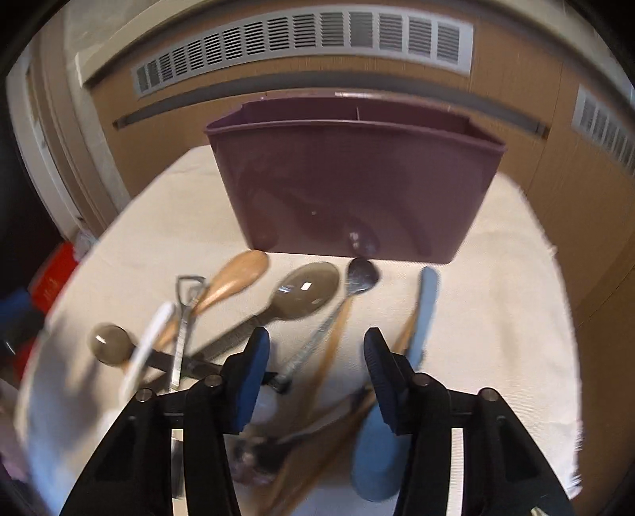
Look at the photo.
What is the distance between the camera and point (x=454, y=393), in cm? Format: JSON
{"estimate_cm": 7.1}
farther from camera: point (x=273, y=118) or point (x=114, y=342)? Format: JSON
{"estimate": "point (x=273, y=118)"}
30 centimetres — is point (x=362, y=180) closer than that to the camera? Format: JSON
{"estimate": true}
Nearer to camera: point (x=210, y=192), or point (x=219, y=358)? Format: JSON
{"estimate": "point (x=219, y=358)"}
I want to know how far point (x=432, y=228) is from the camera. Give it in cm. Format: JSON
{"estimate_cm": 15.2}
